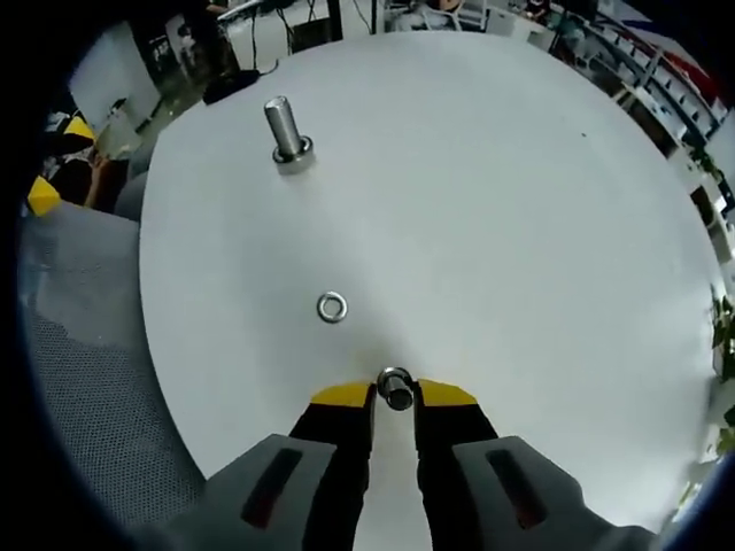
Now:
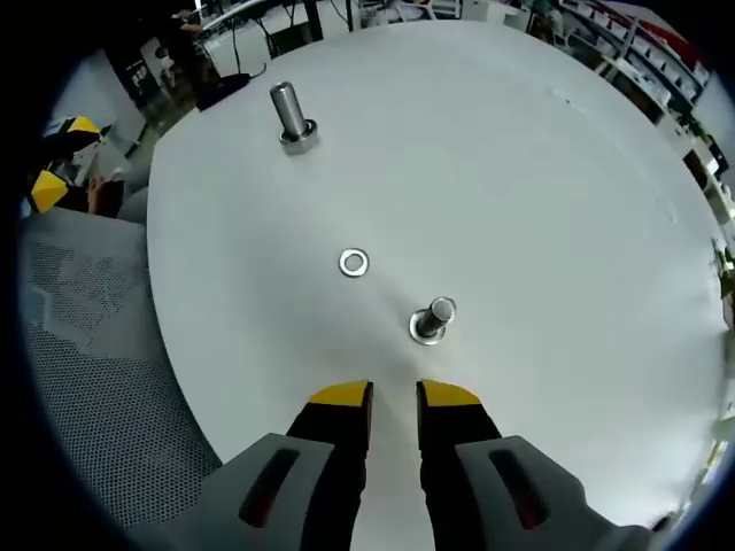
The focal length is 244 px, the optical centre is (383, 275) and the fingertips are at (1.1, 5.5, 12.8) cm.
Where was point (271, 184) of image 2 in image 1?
[261, 205]
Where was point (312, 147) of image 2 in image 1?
[307, 167]
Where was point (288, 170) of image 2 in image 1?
[281, 191]
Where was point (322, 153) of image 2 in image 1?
[317, 173]
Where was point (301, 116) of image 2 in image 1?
[296, 134]
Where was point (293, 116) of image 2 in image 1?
[288, 134]
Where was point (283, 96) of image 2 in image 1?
[277, 114]
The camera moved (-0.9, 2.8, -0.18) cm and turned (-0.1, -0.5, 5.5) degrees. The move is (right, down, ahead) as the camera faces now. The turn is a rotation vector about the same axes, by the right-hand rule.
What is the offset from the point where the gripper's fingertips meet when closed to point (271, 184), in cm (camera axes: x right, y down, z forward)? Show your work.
Match in image 1: (261, 205)
Lens distortion: too large to triangulate
Estimated depth ≈ 17.8 cm
Right of the camera ≈ -9.4 cm
Down from the camera ≈ -7.6 cm
Offset = (right, down, depth) - fingertips = (-9.4, -7.6, 17.8) - (1.1, 5.5, 12.8) = (-10.5, -13.1, 5.0) cm
Would closing now pinch that exact spot? no
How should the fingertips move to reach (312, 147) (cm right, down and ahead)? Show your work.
Match in image 1: (307, 167)
Lens distortion: too large to triangulate
Estimated depth ≈ 18.9 cm
Right of the camera ≈ -6.3 cm
Down from the camera ≈ -11.4 cm
Offset = (right, down, depth) - fingertips = (-6.3, -11.4, 18.9) - (1.1, 5.5, 12.8) = (-7.4, -16.9, 6.1) cm
Would closing now pinch that exact spot? no
